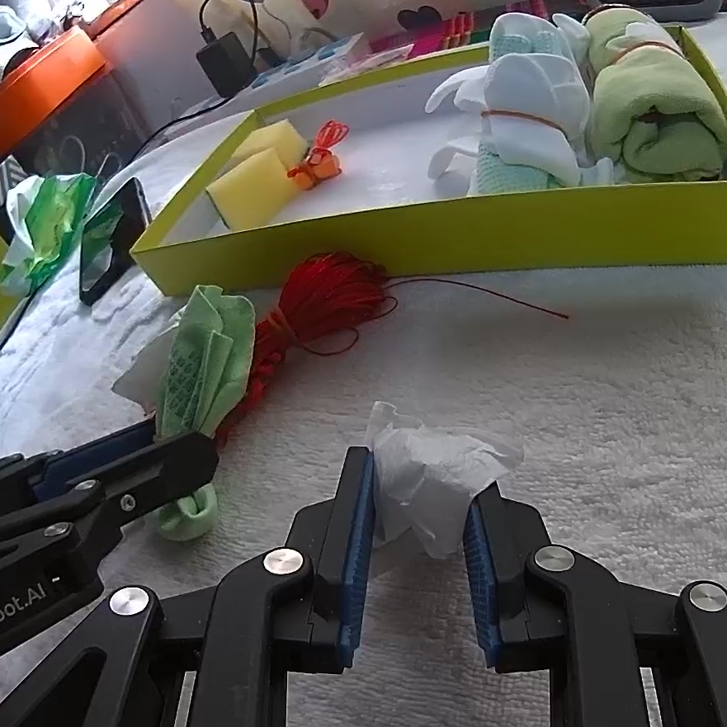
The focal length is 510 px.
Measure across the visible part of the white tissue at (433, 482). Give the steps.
Physical span ≈ 2.5 cm
Endpoints: (417, 539), (449, 428)
Span in pixels = √((449 − 417)² + (539 − 428)²) = 116 px
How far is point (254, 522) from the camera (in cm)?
14.8
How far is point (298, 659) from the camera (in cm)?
6.4
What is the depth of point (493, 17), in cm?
43.7
